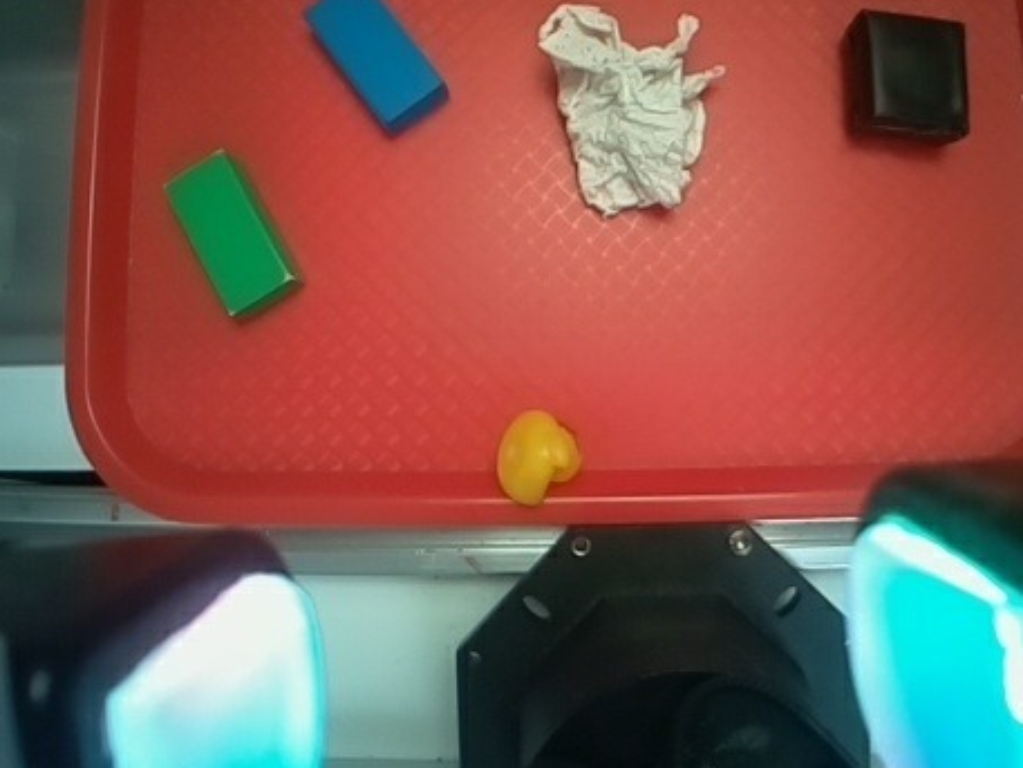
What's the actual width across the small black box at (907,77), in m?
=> 0.04 m
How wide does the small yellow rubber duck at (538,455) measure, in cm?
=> 3 cm
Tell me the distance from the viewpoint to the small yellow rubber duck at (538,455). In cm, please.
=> 26 cm
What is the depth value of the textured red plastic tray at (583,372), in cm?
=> 29 cm
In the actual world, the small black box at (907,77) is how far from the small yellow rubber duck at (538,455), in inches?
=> 8 in
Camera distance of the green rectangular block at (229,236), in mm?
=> 280 mm
